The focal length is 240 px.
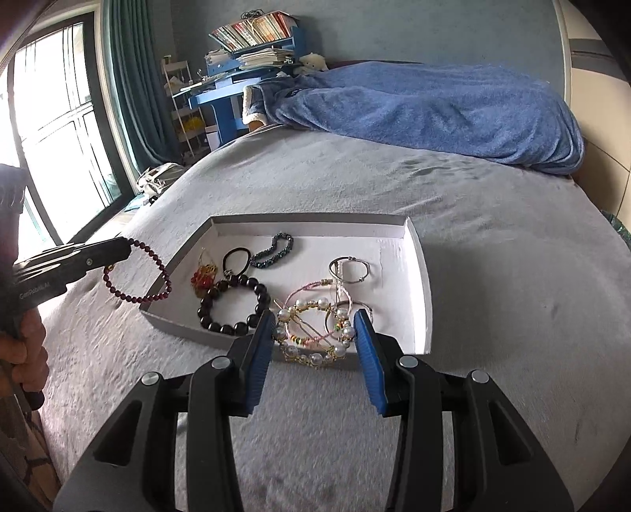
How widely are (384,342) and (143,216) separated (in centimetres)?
57.6

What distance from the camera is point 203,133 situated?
1834mm

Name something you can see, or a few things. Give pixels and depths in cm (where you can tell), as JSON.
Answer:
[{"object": "round pearl hair clip", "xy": [314, 332]}, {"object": "dark red bead bracelet", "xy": [136, 274]}, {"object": "black bead bracelet", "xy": [232, 305]}, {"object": "blue blanket", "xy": [425, 110], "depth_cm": 64.9}, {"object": "shallow grey tray", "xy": [422, 275], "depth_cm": 21.8}, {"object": "window", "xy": [50, 118]}]

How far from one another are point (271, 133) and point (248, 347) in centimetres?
88.7

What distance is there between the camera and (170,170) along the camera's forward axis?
139.0cm

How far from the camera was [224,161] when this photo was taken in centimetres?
62.4

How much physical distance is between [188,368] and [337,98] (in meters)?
0.963

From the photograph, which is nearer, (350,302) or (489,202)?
(350,302)

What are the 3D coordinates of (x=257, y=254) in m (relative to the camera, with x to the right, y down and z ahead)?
(-0.072, -0.006, 0.314)

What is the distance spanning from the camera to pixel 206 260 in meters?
0.325

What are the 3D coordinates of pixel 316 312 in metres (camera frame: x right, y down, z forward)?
(0.004, 0.054, 0.240)

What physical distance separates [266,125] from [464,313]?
97.0cm

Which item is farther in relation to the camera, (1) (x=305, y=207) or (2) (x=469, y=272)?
(1) (x=305, y=207)

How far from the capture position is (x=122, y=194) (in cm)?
157.7

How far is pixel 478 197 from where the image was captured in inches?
15.48

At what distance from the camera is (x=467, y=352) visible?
0.182 m

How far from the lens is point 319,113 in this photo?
2.674 ft

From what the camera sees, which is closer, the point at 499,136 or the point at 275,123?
the point at 499,136
